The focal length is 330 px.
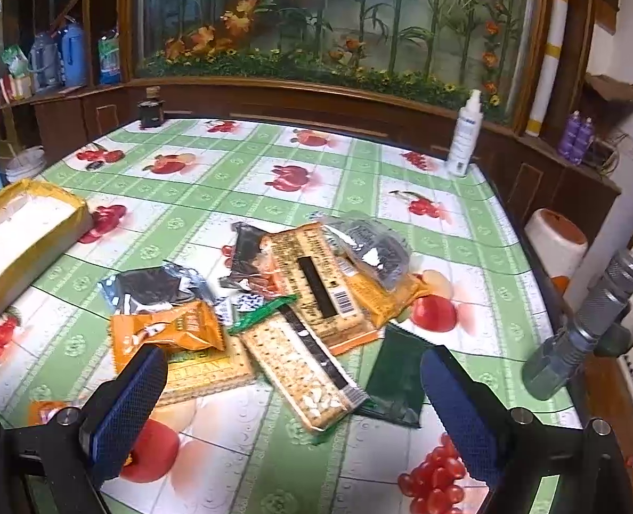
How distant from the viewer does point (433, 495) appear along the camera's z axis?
17.2 cm

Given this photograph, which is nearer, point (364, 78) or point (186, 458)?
point (186, 458)

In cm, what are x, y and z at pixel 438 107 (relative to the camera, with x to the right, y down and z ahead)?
(51.2, -61.3, 119.2)

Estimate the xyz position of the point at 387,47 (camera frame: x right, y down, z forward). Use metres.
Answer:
(0.305, -0.855, 1.130)

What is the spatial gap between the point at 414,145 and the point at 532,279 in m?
1.050

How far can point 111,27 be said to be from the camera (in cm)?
110.9

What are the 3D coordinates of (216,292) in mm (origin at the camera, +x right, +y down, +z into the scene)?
(-93, 33, 295)

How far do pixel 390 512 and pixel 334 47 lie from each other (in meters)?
1.425

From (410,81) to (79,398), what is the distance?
1.427 m

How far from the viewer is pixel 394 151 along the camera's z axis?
63.7 centimetres

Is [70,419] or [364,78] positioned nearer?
[70,419]

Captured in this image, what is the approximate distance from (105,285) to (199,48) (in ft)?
4.353

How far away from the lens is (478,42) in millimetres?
1035

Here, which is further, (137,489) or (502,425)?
(137,489)

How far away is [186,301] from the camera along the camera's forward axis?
257 millimetres

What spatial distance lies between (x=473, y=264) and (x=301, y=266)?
0.232m

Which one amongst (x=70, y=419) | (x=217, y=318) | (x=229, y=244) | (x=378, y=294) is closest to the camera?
(x=70, y=419)

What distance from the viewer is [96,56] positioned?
3.731 feet

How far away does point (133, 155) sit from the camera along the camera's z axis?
0.516 meters

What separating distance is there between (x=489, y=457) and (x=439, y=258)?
13.33 inches

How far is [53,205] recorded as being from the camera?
350 mm

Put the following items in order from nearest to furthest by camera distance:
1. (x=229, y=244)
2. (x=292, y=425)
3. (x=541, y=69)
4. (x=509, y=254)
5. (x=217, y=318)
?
(x=292, y=425), (x=217, y=318), (x=229, y=244), (x=509, y=254), (x=541, y=69)

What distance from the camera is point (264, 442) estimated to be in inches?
7.70
